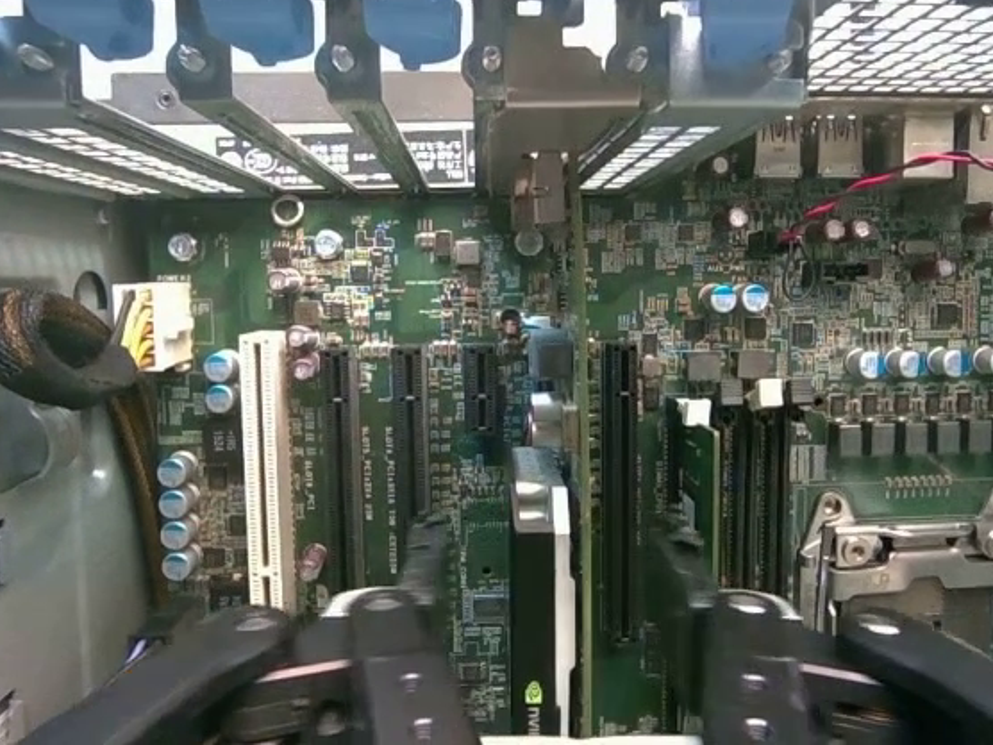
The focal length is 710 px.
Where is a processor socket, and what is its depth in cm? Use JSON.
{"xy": [909, 547], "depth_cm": 21.6}
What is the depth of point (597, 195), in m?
0.206
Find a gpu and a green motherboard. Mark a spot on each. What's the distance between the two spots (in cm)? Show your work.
Gpu: at (545, 576), depth ≈ 14.2 cm
Green motherboard: at (393, 297), depth ≈ 20.7 cm
Offset across the image ≈ 7.2 cm
Depth offset = 20.7 − 14.2 = 6.5 cm
Distance = √(offset across the image² + depth offset²) = √(7.2² + 6.5²) = 9.7 cm
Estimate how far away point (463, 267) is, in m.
0.207
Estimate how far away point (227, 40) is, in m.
0.087
